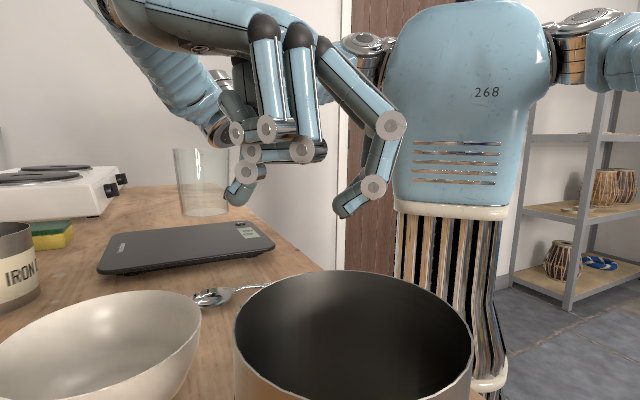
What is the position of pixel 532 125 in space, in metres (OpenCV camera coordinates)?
(1.401, -0.491, 2.104)

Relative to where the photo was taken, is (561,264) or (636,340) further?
(561,264)

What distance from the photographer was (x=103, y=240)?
52.7 centimetres

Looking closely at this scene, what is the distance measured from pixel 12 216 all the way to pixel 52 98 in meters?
0.640

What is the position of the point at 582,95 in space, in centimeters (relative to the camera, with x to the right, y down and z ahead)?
(194.3, -77.3, 236.2)

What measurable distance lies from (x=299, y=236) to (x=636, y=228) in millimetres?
2867

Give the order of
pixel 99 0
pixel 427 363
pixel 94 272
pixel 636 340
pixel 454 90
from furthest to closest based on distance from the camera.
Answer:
pixel 636 340 → pixel 454 90 → pixel 94 272 → pixel 99 0 → pixel 427 363

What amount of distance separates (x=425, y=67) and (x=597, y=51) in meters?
0.239

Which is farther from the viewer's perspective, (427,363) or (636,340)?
(636,340)

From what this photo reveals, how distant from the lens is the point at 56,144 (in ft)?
3.468

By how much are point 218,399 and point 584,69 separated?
67.4cm

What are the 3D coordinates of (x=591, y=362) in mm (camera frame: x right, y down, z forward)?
(1317, 788, 1549)

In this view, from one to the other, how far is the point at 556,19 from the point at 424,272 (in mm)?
2361

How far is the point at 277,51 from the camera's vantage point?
0.158 m

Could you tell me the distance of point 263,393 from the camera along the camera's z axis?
0.093 metres

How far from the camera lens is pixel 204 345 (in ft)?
0.866

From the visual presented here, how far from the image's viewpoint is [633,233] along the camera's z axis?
2.604 m

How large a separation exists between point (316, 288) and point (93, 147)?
1.238 m

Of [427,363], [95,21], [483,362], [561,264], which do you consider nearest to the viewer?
[427,363]

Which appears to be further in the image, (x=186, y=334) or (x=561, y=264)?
(x=561, y=264)

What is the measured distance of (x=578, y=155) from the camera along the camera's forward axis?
2480 millimetres

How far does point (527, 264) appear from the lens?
2.427m

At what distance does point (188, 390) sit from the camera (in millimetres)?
217
